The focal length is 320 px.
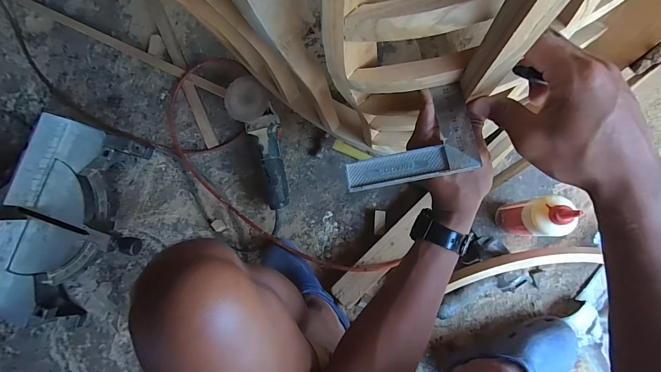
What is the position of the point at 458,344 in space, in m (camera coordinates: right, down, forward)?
(0.266, 0.328, 0.654)

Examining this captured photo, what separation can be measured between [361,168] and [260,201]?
48.1 centimetres

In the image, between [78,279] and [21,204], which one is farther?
[78,279]

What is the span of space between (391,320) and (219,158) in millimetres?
589

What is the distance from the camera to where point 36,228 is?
2.328 ft

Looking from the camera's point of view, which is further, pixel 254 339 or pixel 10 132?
pixel 10 132

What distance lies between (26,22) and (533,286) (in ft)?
4.59

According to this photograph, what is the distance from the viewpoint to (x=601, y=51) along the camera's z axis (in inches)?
14.01

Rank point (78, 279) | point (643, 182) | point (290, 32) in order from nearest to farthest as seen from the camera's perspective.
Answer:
point (643, 182)
point (290, 32)
point (78, 279)

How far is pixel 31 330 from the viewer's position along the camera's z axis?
2.426 ft

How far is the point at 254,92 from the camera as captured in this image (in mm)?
663

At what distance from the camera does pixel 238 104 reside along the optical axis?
662 millimetres

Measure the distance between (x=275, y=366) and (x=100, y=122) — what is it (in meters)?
0.81

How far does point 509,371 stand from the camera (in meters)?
0.55

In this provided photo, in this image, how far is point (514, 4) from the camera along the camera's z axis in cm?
19.1

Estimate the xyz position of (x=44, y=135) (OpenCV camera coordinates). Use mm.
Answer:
(-601, -107, 665)

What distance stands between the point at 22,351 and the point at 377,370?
2.986ft

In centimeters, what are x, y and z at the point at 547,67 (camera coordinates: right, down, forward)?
(16.0, -8.7, 23.3)

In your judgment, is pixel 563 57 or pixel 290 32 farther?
pixel 290 32

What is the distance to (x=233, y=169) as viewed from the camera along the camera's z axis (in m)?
0.76

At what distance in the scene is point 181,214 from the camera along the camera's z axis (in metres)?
0.76

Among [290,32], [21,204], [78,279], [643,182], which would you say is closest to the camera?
[643,182]

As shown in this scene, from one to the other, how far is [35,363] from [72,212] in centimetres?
40.1
